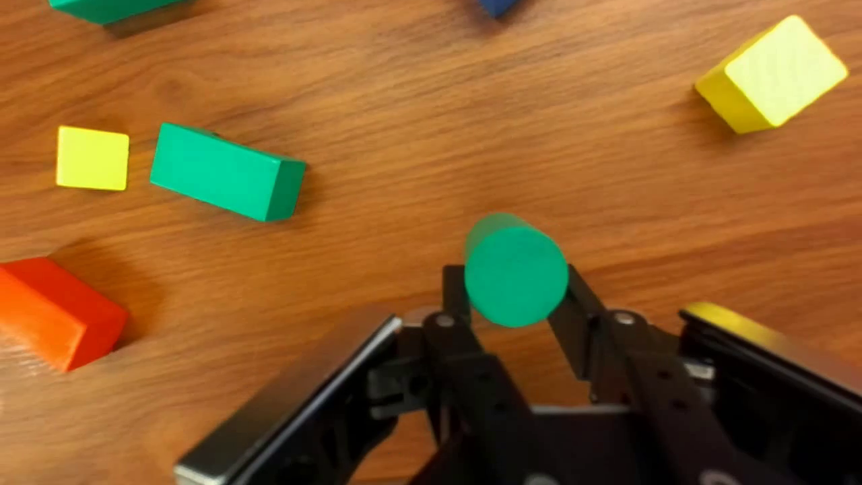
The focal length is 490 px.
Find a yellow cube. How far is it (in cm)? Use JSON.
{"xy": [782, 69], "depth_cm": 17.9}
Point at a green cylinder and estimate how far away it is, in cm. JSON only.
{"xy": [516, 271], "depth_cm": 14.8}
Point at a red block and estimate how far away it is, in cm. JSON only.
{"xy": [67, 322], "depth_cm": 24.1}
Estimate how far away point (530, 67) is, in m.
0.222
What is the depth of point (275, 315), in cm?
25.8
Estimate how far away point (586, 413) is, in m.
0.095
